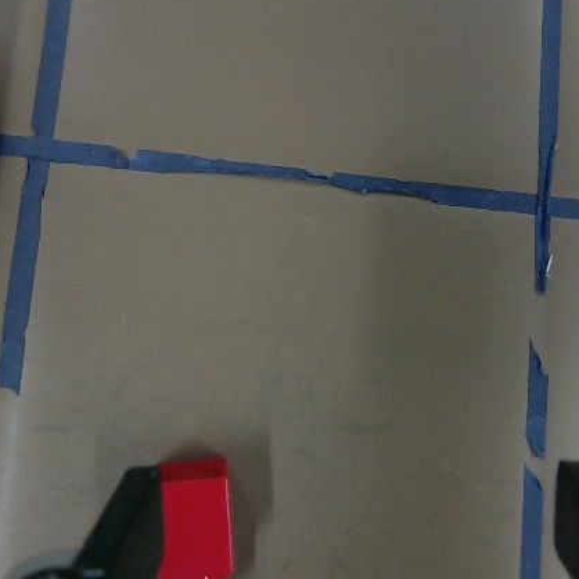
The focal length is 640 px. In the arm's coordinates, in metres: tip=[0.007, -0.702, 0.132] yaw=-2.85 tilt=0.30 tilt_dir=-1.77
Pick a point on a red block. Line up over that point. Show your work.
Red block: at (198, 545)
Where the gripper would land: (295, 423)
Offset right in the image ≈ -0.041 m
Offset up in the image ≈ -0.041 m
Image right, in the arm's axes = (cos(yaw), sin(yaw)) = (cos(-2.85), sin(-2.85)) = (-0.958, -0.287)
Image up, in the arm's axes = (-sin(yaw), cos(yaw)) = (0.287, -0.958)
Move = offset right × image right + offset up × image up = -0.041 × (-0.958, -0.287) + (-0.041) × (0.287, -0.958) = (0.028, 0.051) m
New position = tip + move = (0.007, -0.702) + (0.028, 0.051) = (0.035, -0.651) m
Length of the move = √(0.028² + 0.051²) = 0.058 m
Lined up to begin with (within 0.02 m)? 0.058 ≥ 0.02, so no
